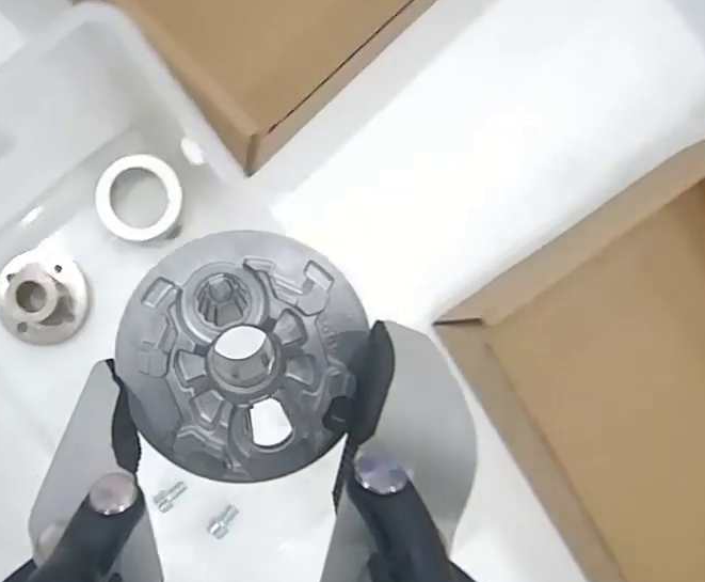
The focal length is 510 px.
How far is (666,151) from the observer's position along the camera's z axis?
0.385 metres

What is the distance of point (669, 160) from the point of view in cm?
37.1

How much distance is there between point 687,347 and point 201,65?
1.209ft

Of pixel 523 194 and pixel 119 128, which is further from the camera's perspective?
pixel 523 194

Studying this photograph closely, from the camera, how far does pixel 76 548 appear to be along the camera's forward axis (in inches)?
2.68

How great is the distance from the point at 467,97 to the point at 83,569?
0.351 metres

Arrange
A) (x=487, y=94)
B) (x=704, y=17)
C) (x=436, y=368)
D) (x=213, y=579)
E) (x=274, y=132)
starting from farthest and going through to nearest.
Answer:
(x=704, y=17), (x=487, y=94), (x=213, y=579), (x=274, y=132), (x=436, y=368)

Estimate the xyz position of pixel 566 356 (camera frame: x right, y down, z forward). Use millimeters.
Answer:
(137, 46, 360)

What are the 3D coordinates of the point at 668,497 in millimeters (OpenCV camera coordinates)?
(213, 143, 372)

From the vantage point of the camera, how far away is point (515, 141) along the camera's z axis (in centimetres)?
36.2

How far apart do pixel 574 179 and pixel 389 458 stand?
32.8 cm

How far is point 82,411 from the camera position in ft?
0.315

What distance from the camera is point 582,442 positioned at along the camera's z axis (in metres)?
0.360

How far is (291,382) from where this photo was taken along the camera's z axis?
116 millimetres

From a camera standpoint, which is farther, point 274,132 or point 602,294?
point 602,294

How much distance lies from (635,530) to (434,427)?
1.152 ft

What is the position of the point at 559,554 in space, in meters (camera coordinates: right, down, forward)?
(0.138, 0.180, 0.356)

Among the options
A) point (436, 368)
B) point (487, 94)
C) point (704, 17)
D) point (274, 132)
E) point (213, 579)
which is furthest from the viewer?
point (704, 17)

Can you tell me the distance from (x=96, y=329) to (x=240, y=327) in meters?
0.226

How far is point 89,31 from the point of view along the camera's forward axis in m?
0.217

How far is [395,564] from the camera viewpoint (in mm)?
73
